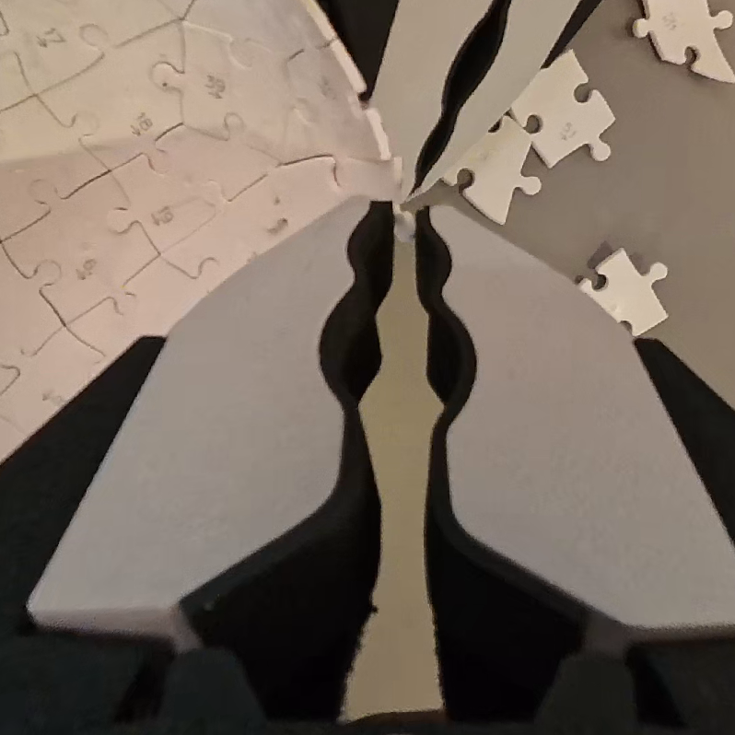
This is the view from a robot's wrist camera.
Prompt: In this picture, how far from the camera is the spot at (647, 596)? [centimeters] A rough figure will do.
Response: 7 cm

Prompt: Please tell me whether the spot at (9, 99) or the spot at (194, 411) is farther from the camera.
Response: the spot at (9, 99)

Prompt: Could you estimate how far the spot at (185, 340) is from the camera? [centimeters] A rough figure will do.
Response: 9 cm

Prompt: Based on this photo, what's the distance between the spot at (242, 630) and the spot at (185, 340)? [centimeters] A rough figure will do.
Response: 4 cm

